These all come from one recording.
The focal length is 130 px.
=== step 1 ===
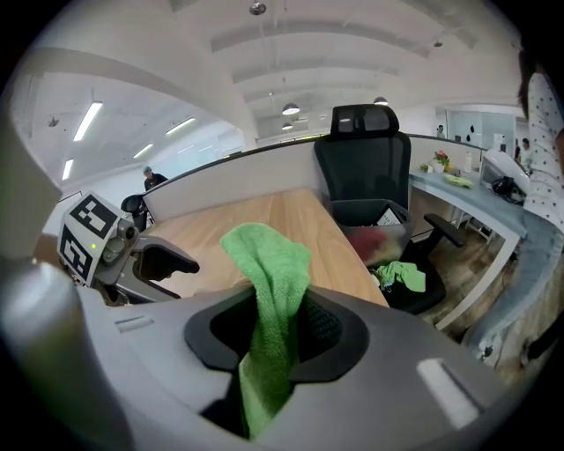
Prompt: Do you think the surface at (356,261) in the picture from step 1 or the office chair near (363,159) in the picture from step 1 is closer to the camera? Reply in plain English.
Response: That's the surface at (356,261) in the picture from step 1.

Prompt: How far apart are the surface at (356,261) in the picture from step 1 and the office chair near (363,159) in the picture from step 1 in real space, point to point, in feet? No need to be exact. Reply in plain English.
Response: I'd say 2 ft.

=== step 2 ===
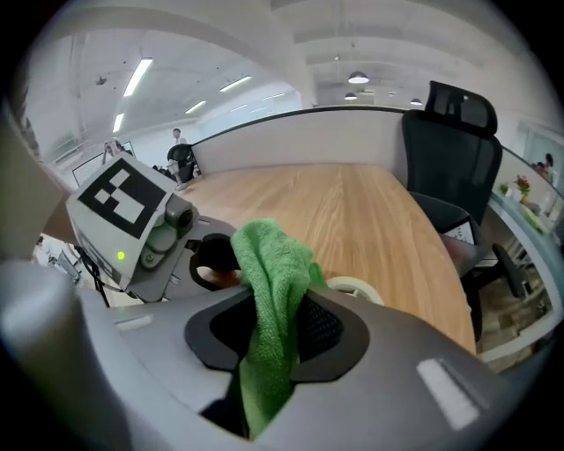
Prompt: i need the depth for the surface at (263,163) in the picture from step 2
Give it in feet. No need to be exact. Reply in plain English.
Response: Looks like 2 ft.

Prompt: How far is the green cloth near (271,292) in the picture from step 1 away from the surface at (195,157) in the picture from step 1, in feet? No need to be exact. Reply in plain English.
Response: Close to 20 ft.

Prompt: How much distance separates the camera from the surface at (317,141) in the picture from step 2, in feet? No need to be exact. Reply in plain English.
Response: It's about 2 ft away.

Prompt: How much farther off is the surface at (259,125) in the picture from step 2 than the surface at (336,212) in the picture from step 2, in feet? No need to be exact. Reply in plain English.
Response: 1 ft more distance.

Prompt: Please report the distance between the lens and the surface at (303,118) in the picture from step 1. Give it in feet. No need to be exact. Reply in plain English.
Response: It's 17 ft away.

